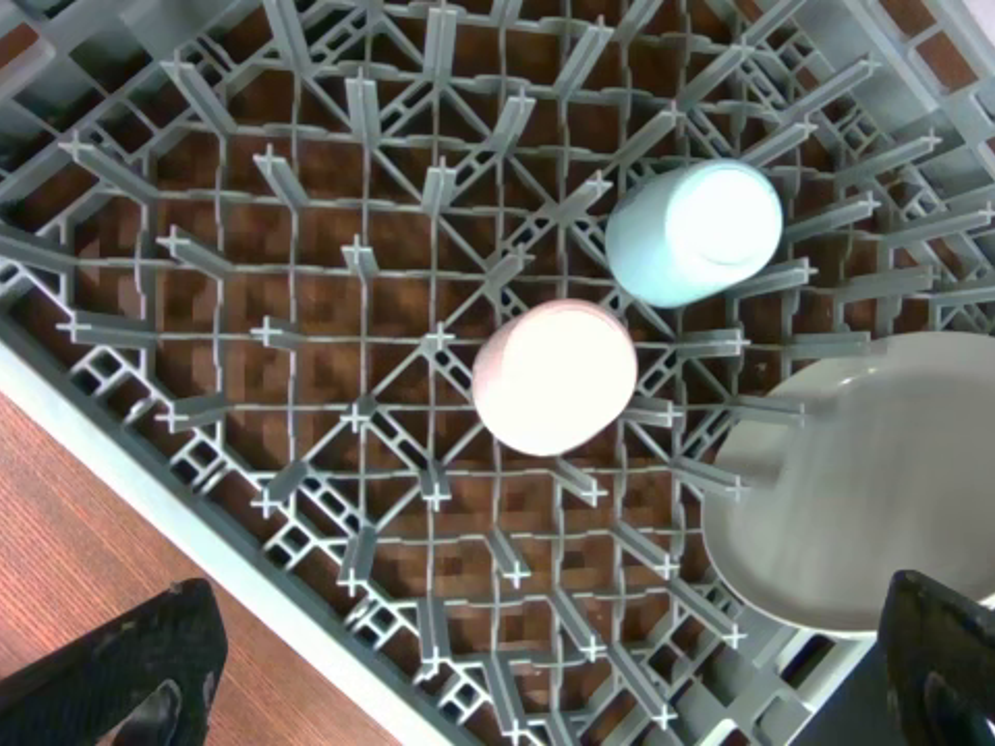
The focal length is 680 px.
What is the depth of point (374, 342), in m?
0.377
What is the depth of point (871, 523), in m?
0.352
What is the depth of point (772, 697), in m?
0.361
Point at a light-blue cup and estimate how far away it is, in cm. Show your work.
Pixel: (695, 224)
Endpoints: (674, 173), (714, 293)
Size in pixels = sqrt((714 - 674)**2 + (293 - 173)**2) = 126 px
Physical size ~ 5.9 cm
Depth = focal length * physical size / size in pixels = 680 * 5.9 / 126 = 31.8 cm
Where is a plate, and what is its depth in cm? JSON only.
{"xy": [931, 475], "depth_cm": 34.7}
